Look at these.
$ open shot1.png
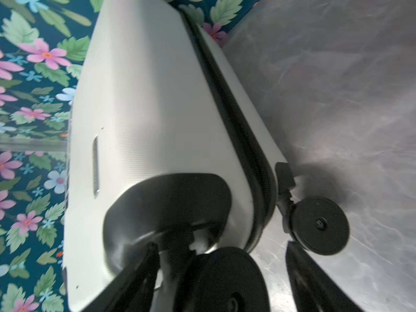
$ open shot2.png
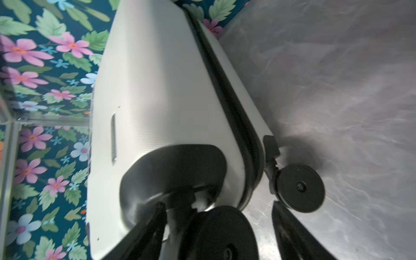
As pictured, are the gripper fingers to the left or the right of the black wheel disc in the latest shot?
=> left
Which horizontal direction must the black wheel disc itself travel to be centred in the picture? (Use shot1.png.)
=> left
